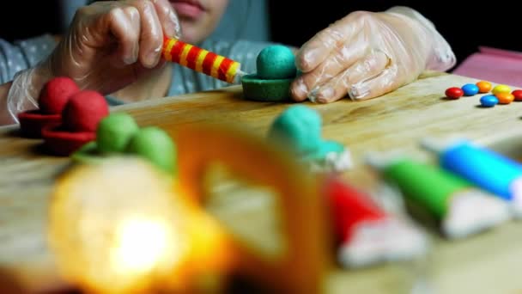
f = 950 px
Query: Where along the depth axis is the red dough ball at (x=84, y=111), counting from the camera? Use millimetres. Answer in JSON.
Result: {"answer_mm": 778}
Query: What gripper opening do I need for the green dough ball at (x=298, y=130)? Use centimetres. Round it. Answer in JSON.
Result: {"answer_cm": 4}
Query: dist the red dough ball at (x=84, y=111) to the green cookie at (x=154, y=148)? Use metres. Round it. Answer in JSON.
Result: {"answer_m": 0.12}
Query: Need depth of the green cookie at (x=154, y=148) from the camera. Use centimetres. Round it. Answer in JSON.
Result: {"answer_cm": 68}
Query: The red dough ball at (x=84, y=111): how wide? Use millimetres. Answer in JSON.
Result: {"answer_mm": 40}
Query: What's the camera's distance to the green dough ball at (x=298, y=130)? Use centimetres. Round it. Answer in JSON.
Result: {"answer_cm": 70}
